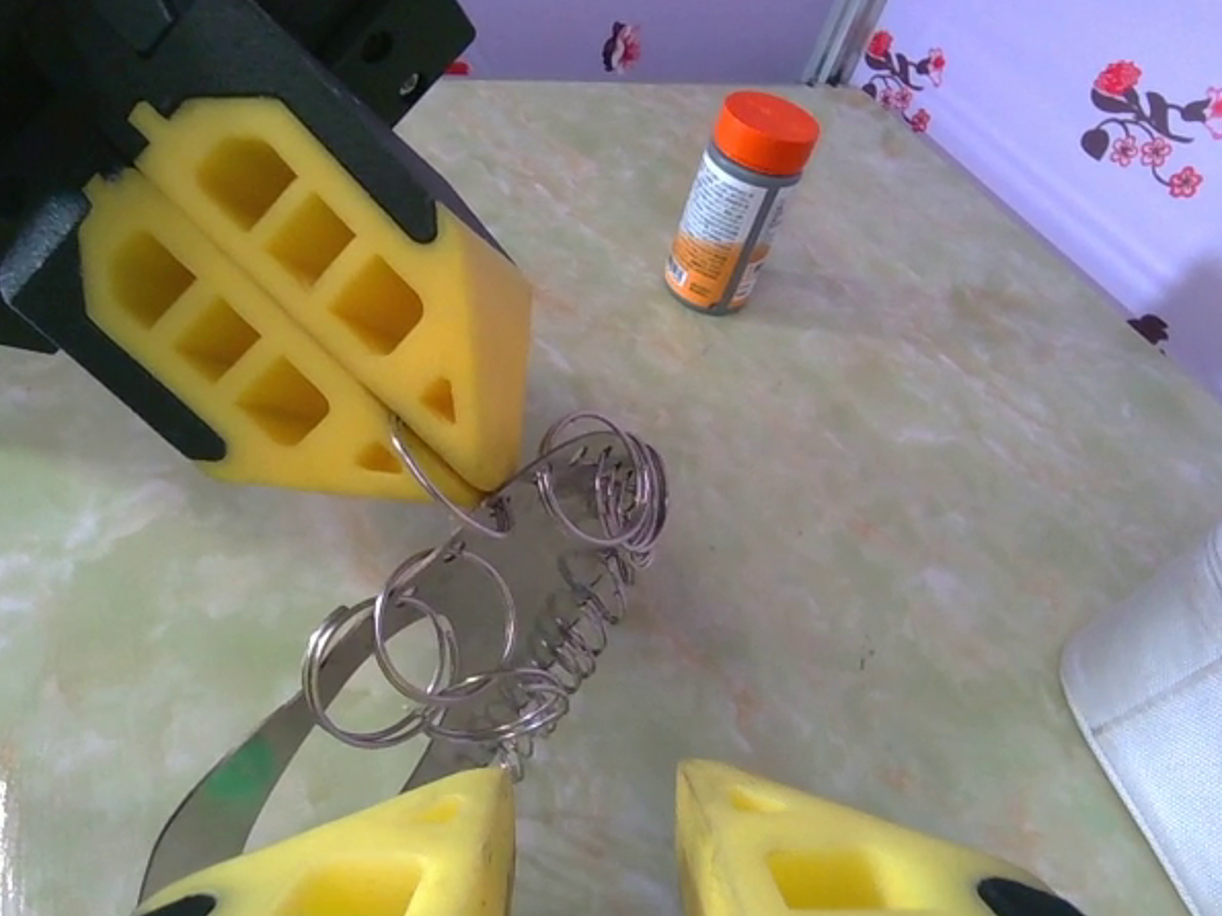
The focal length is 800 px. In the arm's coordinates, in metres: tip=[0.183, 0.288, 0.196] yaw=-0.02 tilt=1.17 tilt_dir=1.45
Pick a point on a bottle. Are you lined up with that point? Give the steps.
Bottle: at (740, 173)
Where the gripper would land if lowered vertically: below the image
Gap right in the image ~ 0.100 m
Gap up in the image ~ 0.351 m
Image right, in the arm's axes = (cos(yaw), sin(yaw)) = (cos(-0.02), sin(-0.02)) = (1.000, -0.020)
Image up, in the arm's axes = (-sin(yaw), cos(yaw)) = (0.020, 1.000)
Move = gap right * image right + gap up * image up = 0.100 * (1.000, -0.020) + 0.351 * (0.020, 1.000) = (0.107, 0.349) m
Goal = tip + move = (0.183, 0.288) + (0.107, 0.349) = (0.290, 0.637) m
Distance to move = sqrt(0.107**2 + 0.349**2) = 0.365 m
Lined up (within 0.02 m)? 0.365 >= 0.02, so no
